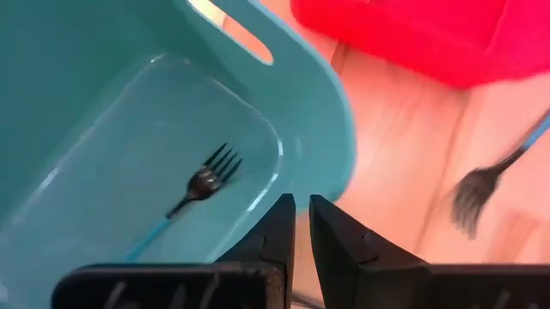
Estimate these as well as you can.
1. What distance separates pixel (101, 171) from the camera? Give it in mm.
223 millimetres.
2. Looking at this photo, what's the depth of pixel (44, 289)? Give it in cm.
Depth: 22.0 centimetres.
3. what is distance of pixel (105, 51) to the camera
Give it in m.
Pixel (105, 51) sits about 0.201 metres away.
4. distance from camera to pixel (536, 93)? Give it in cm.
About 23.3 centimetres.
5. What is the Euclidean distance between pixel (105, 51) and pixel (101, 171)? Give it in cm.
I'd say 9.2 centimetres.
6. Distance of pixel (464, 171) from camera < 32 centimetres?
Yes
